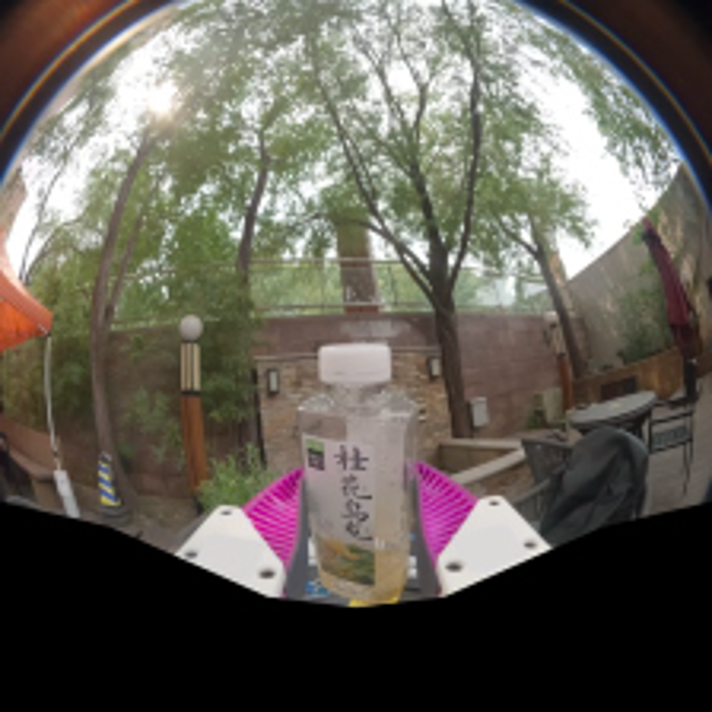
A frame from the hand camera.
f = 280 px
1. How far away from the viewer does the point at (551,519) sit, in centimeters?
45.3 centimeters
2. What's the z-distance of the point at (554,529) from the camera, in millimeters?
428 millimeters
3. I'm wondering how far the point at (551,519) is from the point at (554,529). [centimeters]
3.1 centimeters
